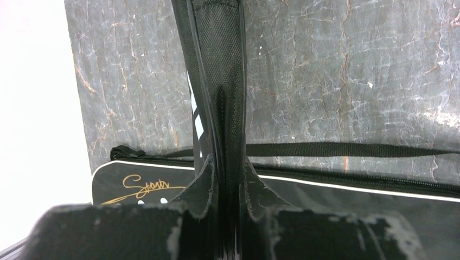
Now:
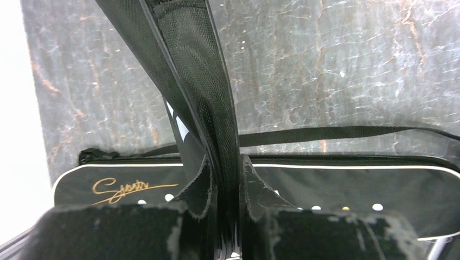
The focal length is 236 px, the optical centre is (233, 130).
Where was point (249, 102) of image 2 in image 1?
[265, 110]
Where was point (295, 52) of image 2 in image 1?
[316, 58]
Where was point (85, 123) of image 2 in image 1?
[117, 122]
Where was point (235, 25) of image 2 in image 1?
[252, 30]
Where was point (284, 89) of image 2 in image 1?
[303, 99]
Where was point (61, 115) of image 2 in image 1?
[97, 113]
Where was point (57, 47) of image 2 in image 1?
[94, 52]
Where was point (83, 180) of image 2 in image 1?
[114, 174]
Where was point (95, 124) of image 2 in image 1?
[125, 124]
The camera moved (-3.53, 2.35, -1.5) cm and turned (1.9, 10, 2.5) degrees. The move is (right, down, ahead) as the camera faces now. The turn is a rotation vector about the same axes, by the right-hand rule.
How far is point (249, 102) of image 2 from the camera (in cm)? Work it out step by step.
Match in image 1: (265, 110)
Lens distortion: small
Without the rotation = (265, 110) rotated by (-1.9, -10, -2.5) degrees = (223, 118)
Shift in x = 223 - 249 = -26 px
Pixels from centre = 223 - 233 = -10 px
Depth = (focal length * move right - pixels from centre * move ahead) / shift = (236 * (-3.53) - (-10) * (-1.5)) / (-26) = (-833.08 - 15) / (-26) = -848.08 / (-26) = 32.6 cm
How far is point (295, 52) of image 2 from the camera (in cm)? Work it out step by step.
Match in image 1: (316, 58)
Lens distortion: small
Without the rotation = (316, 58) rotated by (-1.9, -10, -2.5) degrees = (269, 67)
Shift in x = 269 - 295 = -26 px
Pixels from centre = 269 - 233 = 36 px
Depth = (focal length * move right - pixels from centre * move ahead) / shift = (236 * (-3.53) - 36 * (-1.5)) / (-26) = (-833.08 - (-54)) / (-26) = -779.08 / (-26) = 30.0 cm
